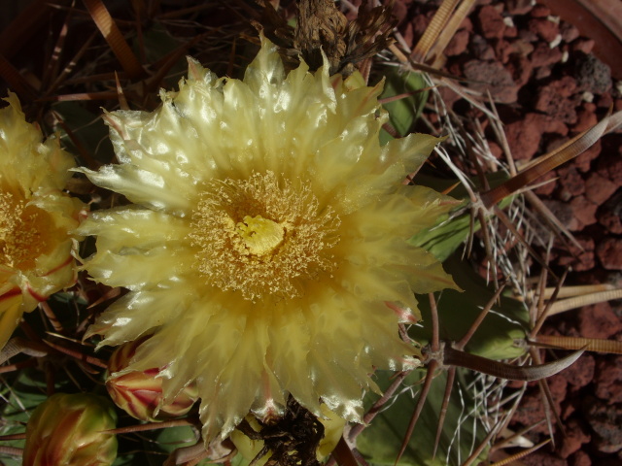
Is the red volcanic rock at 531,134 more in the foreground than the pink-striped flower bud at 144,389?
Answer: no
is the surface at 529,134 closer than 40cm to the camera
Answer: yes
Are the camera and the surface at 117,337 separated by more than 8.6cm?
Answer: yes
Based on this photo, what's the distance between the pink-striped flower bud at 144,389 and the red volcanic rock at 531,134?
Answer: Around 11.4cm, point to point.
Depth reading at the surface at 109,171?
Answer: About 13.5cm.
